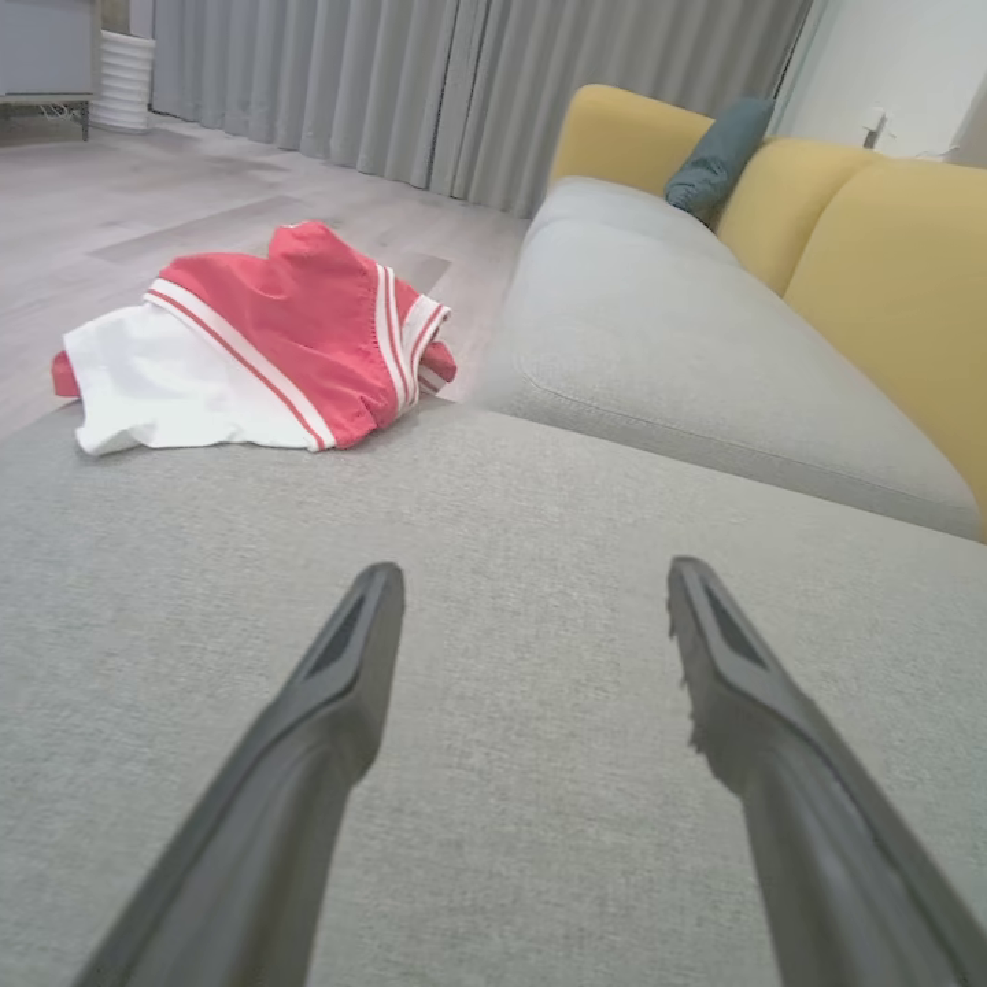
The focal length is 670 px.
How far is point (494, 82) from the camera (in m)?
3.335
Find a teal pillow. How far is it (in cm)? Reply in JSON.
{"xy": [705, 180], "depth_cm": 226.9}
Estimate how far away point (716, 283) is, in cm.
122.3
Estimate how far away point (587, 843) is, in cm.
21.5
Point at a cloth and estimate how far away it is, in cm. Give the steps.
Position in the image: (273, 351)
Edge pixels: (85, 407), (435, 300)
Span in the image = √((435 − 85)² + (407 − 300)²) = 366 px
Physical span ≈ 22.9 cm
Depth = focal length × physical span / span in the image = 670 × 22.9 / 366 = 41.9 cm
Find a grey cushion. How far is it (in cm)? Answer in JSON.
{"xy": [650, 354], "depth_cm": 74.5}
